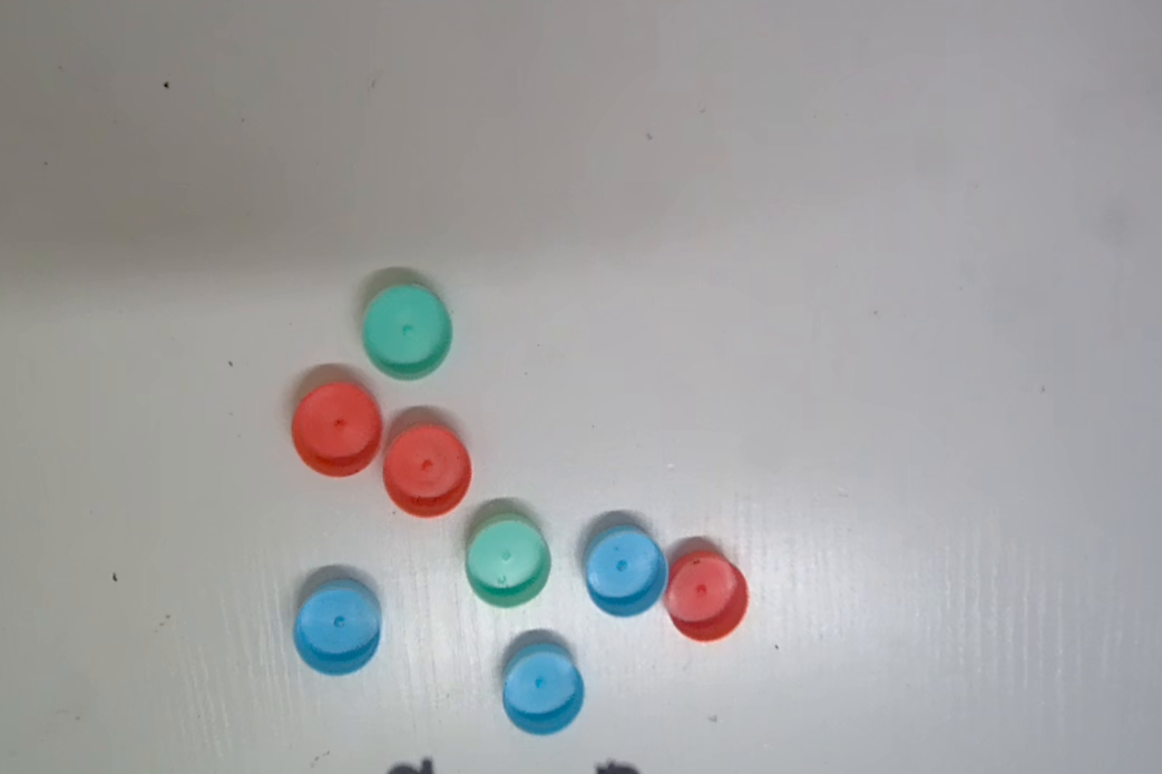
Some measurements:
Prompt: Is the red cap seen at 335,415 small enough across to fit a 1.4 centimeters opening?
Response: no

Prompt: Guess how far the red cap seen at 335,415 is from the lens. In cm, please. Leave out the unit.
Response: 22.2

